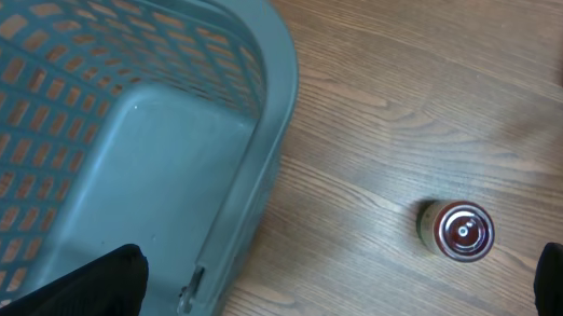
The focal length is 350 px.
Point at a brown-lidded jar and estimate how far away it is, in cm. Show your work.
Location: (454, 222)
Endpoints: (455, 201), (455, 259)
Span in the image = 259 − 201 = 58 px
Actual span ≈ 6.0 cm
Distance from the camera = focal length × actual span ÷ span in the image = 350 × 6.0 ÷ 58 = 36.2 cm
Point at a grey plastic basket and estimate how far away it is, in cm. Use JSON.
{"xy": [140, 68], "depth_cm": 41.1}
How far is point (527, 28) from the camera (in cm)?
49.4
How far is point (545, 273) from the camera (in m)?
0.091
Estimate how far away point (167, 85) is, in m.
0.449
